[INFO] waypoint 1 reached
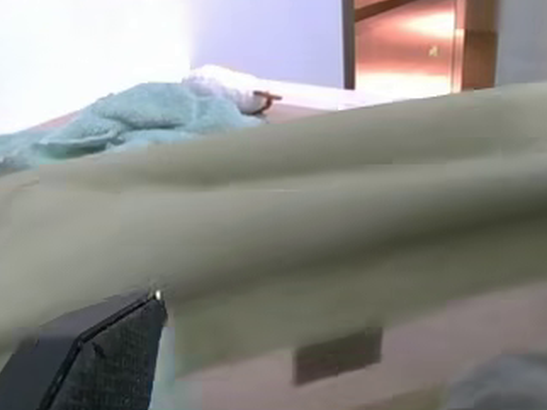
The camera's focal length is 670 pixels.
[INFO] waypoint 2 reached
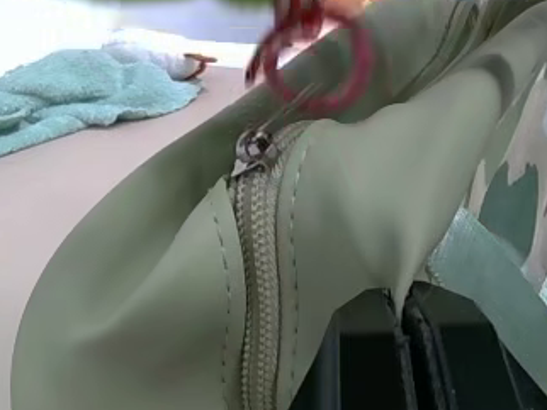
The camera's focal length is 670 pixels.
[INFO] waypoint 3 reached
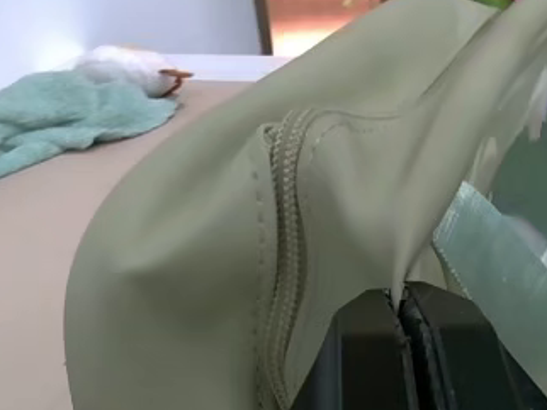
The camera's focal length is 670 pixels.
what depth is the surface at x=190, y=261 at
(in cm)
11.8
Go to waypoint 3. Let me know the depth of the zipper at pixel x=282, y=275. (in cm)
11.6
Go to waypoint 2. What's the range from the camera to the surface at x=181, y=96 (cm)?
62.5
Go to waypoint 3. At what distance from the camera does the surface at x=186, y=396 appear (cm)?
12.3
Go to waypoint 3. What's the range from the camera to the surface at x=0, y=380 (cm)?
32.4
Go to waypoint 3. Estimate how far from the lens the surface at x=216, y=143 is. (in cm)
13.1
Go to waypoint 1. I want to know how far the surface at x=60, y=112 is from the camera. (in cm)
77.5
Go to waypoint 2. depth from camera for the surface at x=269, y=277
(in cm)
11.1
